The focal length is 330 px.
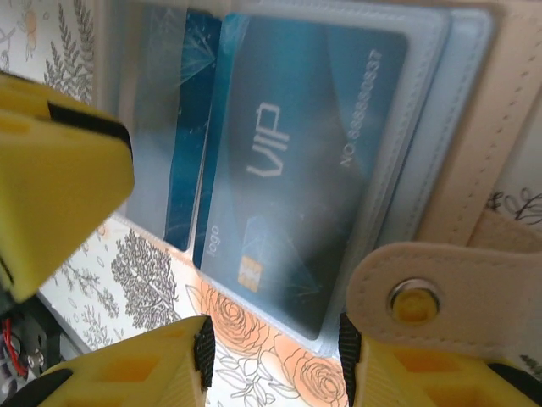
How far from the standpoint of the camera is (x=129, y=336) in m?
0.189

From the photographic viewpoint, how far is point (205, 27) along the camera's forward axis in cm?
10.5

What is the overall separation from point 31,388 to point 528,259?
9.6cm

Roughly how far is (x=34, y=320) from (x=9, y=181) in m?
0.251

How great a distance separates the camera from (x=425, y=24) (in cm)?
6.8

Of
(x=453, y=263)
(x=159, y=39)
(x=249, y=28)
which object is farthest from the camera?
(x=159, y=39)

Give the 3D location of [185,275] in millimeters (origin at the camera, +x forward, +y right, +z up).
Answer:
(147, -39, -32)

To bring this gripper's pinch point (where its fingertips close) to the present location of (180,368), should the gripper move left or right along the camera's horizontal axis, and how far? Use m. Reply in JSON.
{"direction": "left", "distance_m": 0.019}

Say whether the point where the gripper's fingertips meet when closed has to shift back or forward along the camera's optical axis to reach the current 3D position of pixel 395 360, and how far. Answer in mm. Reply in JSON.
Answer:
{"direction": "back", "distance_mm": 28}

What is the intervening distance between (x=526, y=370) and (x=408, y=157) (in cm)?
5.8

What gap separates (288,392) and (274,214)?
0.074 m

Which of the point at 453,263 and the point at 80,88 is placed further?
the point at 80,88

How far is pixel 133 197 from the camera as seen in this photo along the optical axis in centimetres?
14.0

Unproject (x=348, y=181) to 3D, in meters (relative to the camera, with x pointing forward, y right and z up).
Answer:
(0.084, 0.019, 0.005)

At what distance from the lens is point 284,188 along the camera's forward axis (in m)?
0.094

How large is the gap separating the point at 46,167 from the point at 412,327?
0.083m

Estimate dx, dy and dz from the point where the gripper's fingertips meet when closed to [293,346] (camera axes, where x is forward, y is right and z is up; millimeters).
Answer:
(26, 6, -16)

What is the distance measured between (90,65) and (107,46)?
0.060 feet

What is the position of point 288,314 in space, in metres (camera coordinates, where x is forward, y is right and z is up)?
(0.102, 0.005, -0.034)

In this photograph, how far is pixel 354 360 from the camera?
0.261 feet

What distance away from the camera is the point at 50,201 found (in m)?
0.068

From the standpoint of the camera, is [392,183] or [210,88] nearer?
[392,183]

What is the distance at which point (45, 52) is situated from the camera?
18.1 cm

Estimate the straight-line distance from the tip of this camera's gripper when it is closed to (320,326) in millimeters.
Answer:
13

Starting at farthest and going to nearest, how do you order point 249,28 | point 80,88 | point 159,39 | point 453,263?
1. point 80,88
2. point 159,39
3. point 249,28
4. point 453,263

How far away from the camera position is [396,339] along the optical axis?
0.071 meters
